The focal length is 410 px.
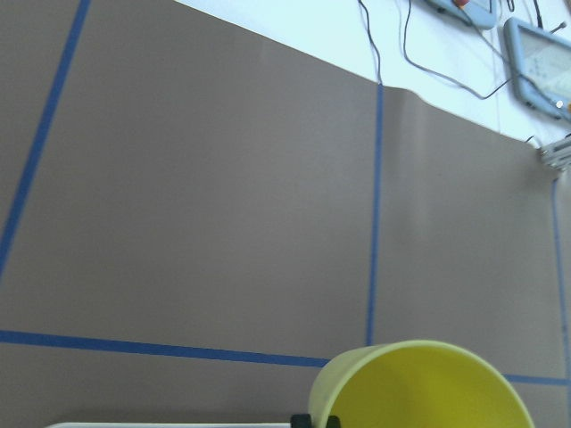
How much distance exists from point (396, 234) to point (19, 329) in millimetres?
442

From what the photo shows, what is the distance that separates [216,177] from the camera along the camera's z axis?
0.47 meters

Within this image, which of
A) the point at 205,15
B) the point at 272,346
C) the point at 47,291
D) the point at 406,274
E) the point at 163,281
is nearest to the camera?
the point at 47,291

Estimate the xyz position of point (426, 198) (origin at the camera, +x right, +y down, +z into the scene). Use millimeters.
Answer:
(207, -27, 609)

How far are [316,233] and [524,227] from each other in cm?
40.4

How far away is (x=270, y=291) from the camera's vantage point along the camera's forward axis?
1.532ft

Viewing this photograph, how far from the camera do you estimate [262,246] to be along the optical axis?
1.560 ft

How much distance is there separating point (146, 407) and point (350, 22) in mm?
716

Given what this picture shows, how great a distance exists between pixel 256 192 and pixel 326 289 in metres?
0.14

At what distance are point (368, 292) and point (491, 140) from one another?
383mm

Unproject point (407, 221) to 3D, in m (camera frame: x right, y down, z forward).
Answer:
(0.170, 0.007, 0.582)

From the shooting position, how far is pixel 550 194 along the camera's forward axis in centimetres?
74.9

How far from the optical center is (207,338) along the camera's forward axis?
42.3 cm

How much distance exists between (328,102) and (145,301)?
1.151 feet

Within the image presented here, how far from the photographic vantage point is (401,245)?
0.57 meters

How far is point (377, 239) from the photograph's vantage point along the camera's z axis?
55.1cm

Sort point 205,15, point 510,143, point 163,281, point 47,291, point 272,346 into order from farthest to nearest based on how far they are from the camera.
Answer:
1. point 510,143
2. point 205,15
3. point 272,346
4. point 163,281
5. point 47,291

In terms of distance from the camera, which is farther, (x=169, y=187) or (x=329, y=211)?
(x=329, y=211)

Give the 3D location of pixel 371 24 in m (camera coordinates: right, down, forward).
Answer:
(0.166, -0.373, 0.804)

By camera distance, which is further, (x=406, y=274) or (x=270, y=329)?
(x=406, y=274)

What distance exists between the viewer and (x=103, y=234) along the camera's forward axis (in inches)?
15.91

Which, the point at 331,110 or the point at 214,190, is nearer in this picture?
the point at 214,190

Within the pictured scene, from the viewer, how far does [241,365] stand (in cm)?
43.2
